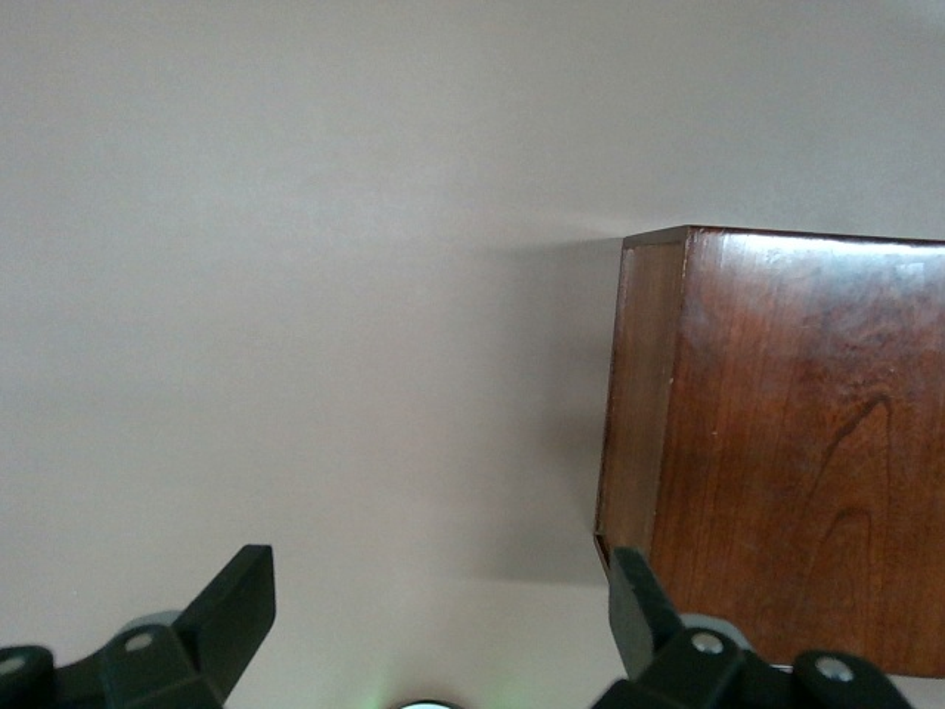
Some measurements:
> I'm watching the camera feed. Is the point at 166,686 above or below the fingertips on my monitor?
The point at 166,686 appears below the fingertips in the picture.
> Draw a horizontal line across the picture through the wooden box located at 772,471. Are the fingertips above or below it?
The fingertips appear below the wooden box located at 772,471 in the picture.
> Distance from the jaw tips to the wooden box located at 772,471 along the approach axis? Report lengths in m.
In the pointing direction, the distance still to close between the jaws and the wooden box located at 772,471 is 0.268 m.
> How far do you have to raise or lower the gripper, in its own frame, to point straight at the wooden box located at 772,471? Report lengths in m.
The up/down move of the end effector in its own frame that lines it up with the wooden box located at 772,471 is 0.046 m down.
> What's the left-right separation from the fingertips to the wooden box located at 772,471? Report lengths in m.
Laterally, the wooden box located at 772,471 lies away from the gripper tips by 0.236 m to the right.
